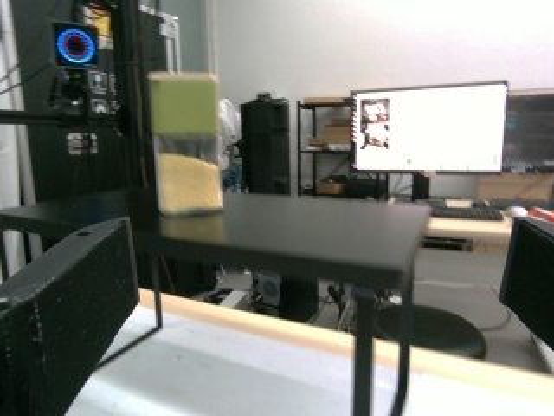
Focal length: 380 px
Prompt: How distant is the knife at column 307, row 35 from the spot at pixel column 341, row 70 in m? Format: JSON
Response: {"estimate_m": null}

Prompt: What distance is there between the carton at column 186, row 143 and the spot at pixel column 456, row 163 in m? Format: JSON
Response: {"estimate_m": 1.45}

